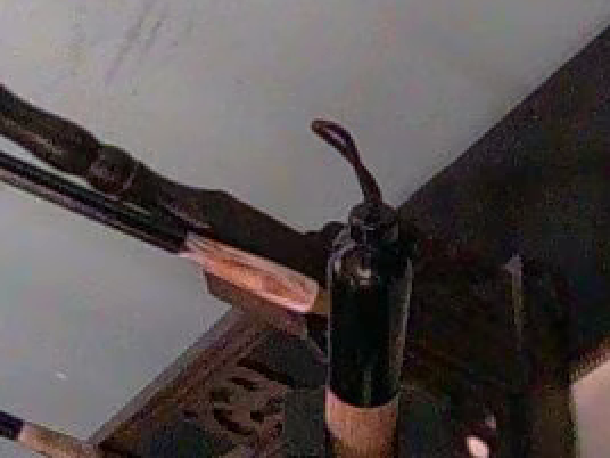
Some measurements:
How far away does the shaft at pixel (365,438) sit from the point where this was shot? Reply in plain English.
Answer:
In camera coordinates, the shaft at pixel (365,438) has a depth of 149 millimeters.
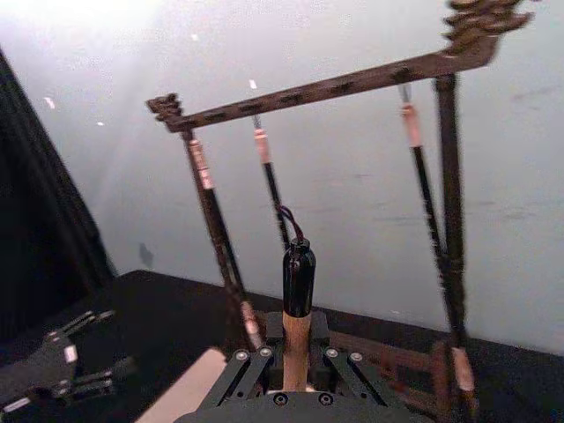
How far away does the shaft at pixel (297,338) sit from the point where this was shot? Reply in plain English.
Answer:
In camera coordinates, the shaft at pixel (297,338) has a depth of 144 millimeters.
